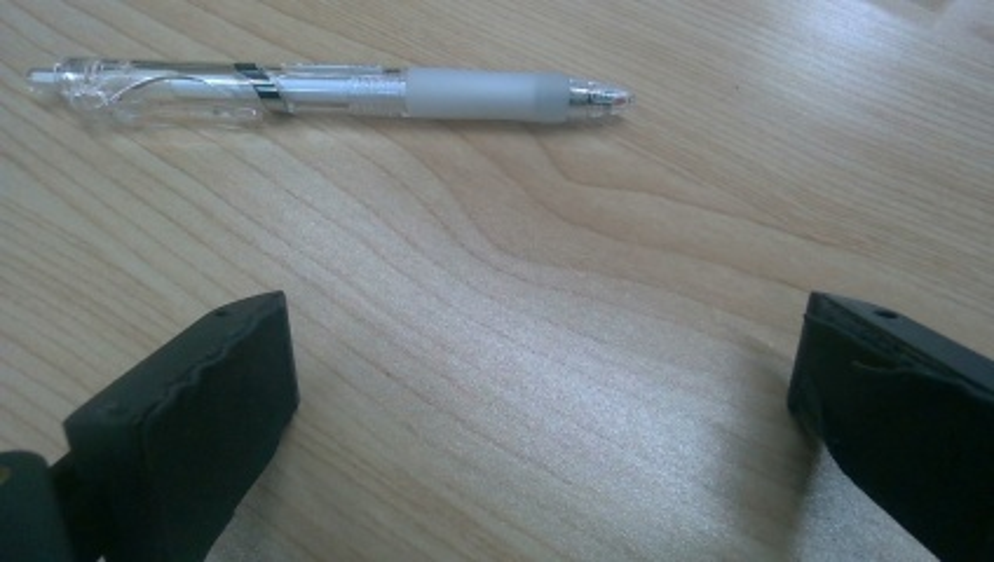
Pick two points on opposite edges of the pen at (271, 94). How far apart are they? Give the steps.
True size ≈ 14.9 cm
Endpoints: (33, 89), (631, 102)
Apparent size = √((631 − 33)² + (102 − 89)²) = 598 px
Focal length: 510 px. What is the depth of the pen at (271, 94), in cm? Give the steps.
Depth = focal length × true size ÷ apparent size = 510 × 14.9 ÷ 598 = 12.7 cm
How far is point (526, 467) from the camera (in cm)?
9.2
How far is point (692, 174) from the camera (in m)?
0.12
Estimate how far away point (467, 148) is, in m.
0.12
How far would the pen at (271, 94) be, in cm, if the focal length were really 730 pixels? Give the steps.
Depth = focal length × true size ÷ apparent size = 730 × 14.9 ÷ 598 = 18.2 cm
